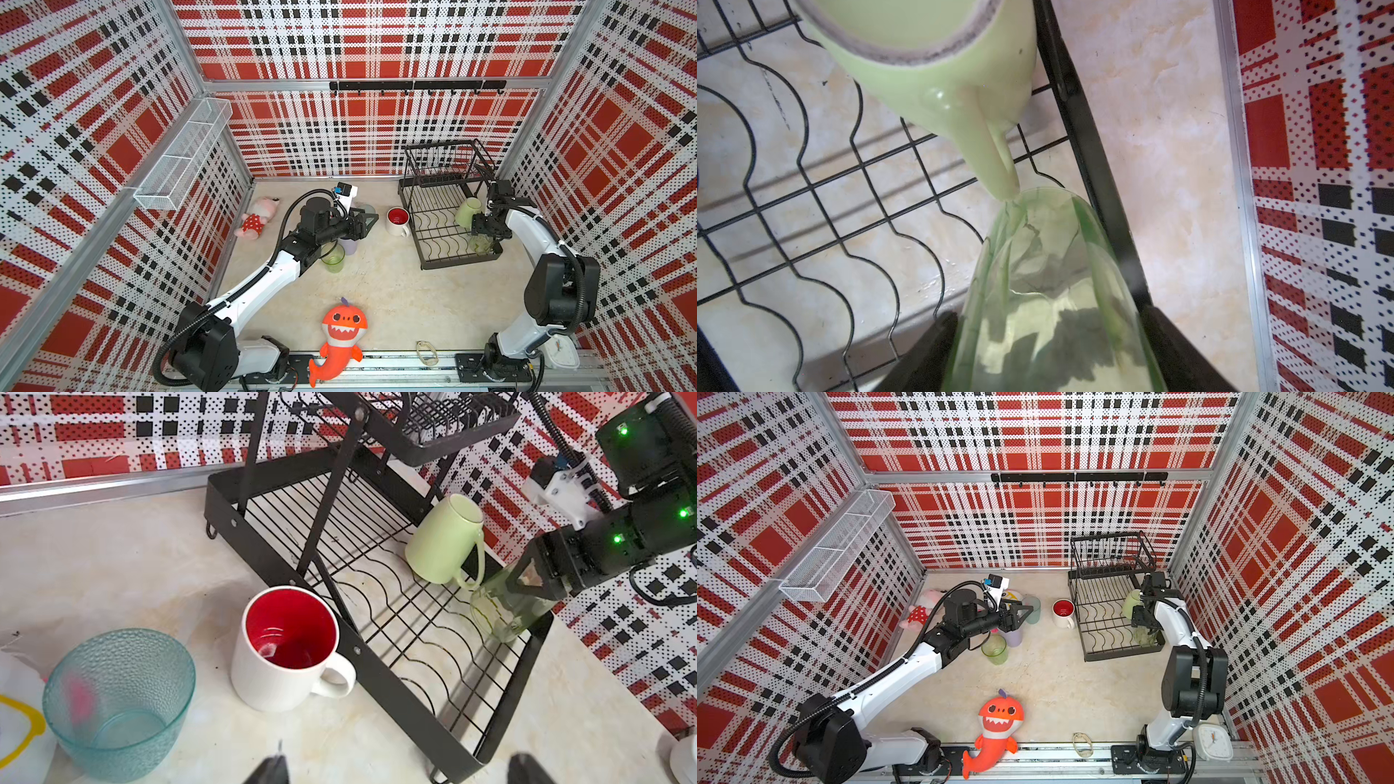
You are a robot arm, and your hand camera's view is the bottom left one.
Width-wise, the pale-green mug @ (442,541) comes in at 9.8 cm.
The nearer to the camera, of the teal cup @ (118,701) and the pale-green mug @ (442,541), is the teal cup.
Comparing the white red-lined mug @ (287,650) with the translucent green tumbler @ (502,613), the object at greater depth is the translucent green tumbler.
